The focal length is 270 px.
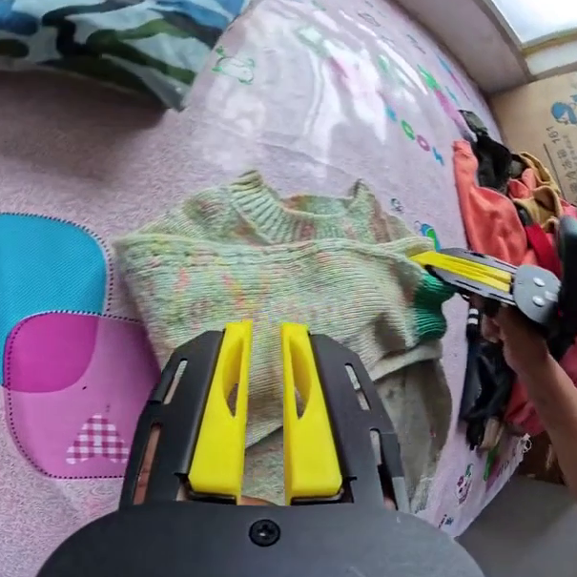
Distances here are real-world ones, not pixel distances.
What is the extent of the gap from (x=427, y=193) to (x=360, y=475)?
55.6 cm

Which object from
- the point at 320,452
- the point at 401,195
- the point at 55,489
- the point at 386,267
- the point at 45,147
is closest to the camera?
the point at 320,452

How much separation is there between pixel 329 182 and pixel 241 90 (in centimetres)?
16.6

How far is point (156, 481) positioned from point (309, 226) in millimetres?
255

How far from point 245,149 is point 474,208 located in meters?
0.579

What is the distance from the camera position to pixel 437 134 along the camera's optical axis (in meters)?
0.597

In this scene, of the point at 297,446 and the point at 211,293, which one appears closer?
the point at 297,446

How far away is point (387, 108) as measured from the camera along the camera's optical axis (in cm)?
47.9

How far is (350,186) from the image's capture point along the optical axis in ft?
1.184

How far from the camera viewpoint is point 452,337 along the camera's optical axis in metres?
0.462

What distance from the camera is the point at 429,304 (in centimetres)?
31.3

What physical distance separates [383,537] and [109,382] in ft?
0.708

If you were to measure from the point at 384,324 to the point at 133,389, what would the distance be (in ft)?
0.831

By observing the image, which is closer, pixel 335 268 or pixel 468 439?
pixel 335 268

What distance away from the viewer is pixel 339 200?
0.312 meters

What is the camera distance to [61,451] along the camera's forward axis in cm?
13.9

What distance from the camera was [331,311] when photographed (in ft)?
0.790

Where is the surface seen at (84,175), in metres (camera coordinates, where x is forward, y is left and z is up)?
(0.188, 0.177, 0.109)

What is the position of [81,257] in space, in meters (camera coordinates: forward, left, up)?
(0.179, 0.167, 0.031)

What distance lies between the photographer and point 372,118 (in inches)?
17.14

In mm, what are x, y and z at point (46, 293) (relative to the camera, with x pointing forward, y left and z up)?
(158, 190, 4)

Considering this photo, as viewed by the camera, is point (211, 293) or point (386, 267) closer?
point (211, 293)

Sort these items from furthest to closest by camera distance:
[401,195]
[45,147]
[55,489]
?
1. [401,195]
2. [45,147]
3. [55,489]
